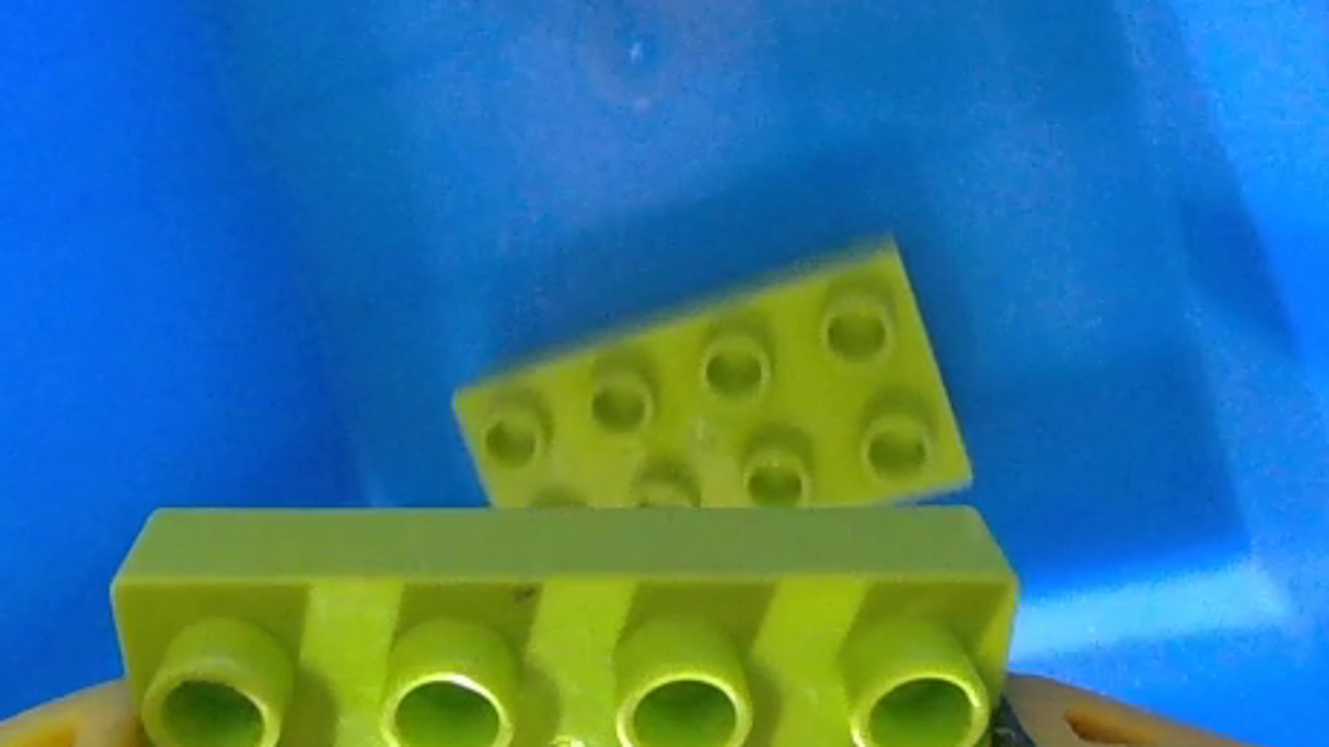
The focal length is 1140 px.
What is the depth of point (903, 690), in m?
0.082
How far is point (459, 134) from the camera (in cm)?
16.9
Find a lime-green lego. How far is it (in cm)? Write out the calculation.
Pixel: (445, 713)
Opposite edges: (143, 723), (987, 719)
Span in pixels = √((987 - 143)² + (723 - 719)²) = 844 px
Physical span ≈ 5.9 cm
Distance = focal length × physical span / span in pixels = 1140 × 5.9 / 844 = 8.0 cm
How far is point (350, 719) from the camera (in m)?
0.083
